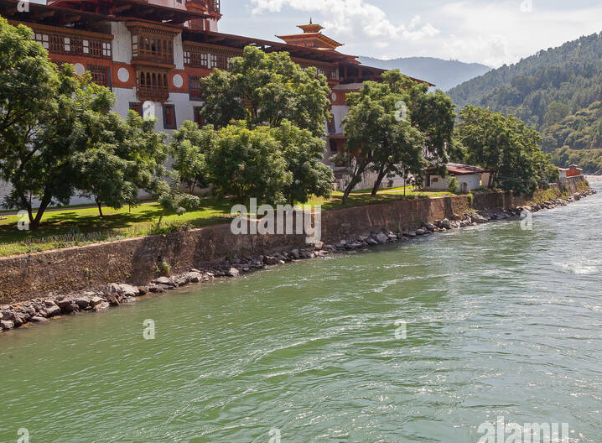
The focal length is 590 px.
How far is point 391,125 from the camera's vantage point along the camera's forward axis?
169 feet

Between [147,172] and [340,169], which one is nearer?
[147,172]

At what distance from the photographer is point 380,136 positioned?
51.9m

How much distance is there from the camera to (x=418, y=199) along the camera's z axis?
57.0 metres

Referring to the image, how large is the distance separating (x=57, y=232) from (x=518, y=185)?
58361 mm

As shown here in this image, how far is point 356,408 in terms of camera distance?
50.4ft

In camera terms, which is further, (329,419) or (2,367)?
(2,367)

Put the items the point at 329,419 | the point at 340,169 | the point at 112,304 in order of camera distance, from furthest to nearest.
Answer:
1. the point at 340,169
2. the point at 112,304
3. the point at 329,419

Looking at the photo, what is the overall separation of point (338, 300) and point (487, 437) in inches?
558

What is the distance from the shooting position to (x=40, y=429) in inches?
563

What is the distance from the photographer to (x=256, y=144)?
3886 cm

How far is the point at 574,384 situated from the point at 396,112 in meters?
39.0

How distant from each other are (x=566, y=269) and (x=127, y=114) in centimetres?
3267

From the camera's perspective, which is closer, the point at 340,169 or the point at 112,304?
the point at 112,304

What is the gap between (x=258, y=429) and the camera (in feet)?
46.5

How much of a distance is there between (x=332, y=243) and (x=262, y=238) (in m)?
7.14

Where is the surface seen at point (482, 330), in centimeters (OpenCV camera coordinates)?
(672, 408, 2187)

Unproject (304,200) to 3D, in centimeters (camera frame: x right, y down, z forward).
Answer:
(24, -145, 4302)

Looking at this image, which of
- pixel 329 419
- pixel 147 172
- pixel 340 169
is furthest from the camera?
pixel 340 169

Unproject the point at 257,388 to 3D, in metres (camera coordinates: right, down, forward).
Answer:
(-1.26, 4.86, 16.71)

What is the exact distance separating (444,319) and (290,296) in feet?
25.7

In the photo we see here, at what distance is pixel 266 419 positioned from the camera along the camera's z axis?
14.7 meters

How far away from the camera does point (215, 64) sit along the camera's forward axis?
2221 inches
